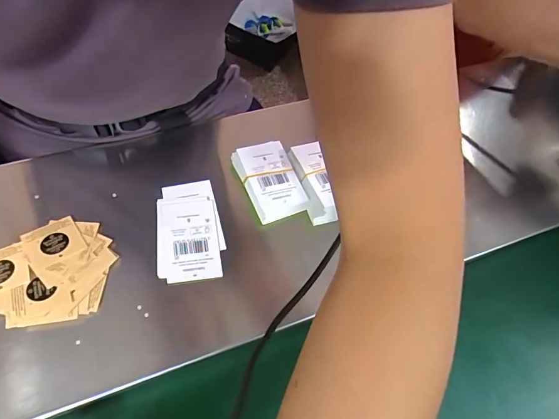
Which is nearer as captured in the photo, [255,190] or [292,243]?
[255,190]

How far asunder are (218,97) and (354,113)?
0.935 feet

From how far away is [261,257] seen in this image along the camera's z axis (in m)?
0.586

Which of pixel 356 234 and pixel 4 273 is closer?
pixel 356 234

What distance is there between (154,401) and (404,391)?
0.219 meters

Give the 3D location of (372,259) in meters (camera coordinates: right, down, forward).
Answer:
(0.041, 0.023, 0.169)

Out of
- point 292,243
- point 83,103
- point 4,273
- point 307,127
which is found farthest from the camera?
point 307,127

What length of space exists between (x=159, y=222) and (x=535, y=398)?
0.368 meters

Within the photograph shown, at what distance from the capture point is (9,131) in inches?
15.07

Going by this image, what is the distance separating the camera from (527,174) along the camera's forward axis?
0.558m

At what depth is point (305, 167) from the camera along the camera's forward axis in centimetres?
36.8

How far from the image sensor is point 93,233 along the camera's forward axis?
31.8 cm

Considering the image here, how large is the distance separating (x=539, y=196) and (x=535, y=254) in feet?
1.190

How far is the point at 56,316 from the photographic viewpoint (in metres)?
0.280

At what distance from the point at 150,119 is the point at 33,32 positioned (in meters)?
0.183

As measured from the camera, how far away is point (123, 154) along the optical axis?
1.295 ft

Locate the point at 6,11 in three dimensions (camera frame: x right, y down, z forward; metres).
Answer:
(-0.140, -0.102, 0.176)

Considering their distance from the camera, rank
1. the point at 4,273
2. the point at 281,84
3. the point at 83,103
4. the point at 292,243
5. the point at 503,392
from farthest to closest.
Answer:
the point at 281,84 > the point at 292,243 > the point at 503,392 > the point at 83,103 > the point at 4,273

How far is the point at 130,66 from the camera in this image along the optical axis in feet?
0.780

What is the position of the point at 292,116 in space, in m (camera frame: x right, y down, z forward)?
(0.036, -0.284, 1.133)

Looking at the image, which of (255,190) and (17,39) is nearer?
(17,39)

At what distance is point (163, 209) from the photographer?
0.342 metres

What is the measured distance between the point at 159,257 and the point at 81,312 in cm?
7.6
